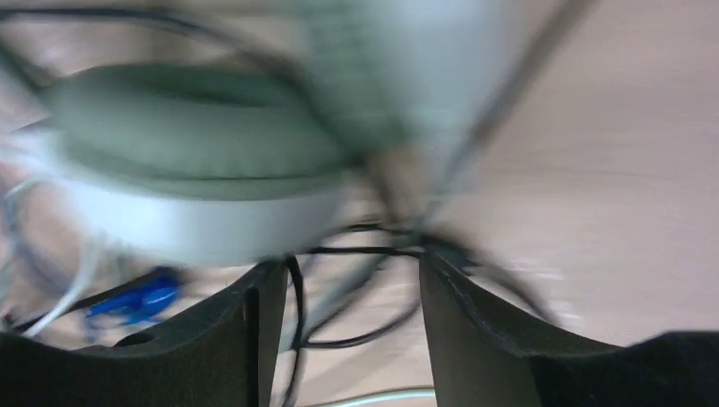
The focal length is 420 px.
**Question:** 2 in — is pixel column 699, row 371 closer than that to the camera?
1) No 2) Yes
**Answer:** 2

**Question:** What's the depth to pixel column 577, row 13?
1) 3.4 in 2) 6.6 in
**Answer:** 2

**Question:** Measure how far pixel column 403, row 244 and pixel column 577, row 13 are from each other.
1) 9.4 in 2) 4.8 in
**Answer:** 2

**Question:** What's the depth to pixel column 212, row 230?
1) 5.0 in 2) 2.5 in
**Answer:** 1

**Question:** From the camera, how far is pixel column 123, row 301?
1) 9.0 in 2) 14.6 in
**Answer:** 1

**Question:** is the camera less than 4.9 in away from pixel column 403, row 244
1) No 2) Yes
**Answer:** 1

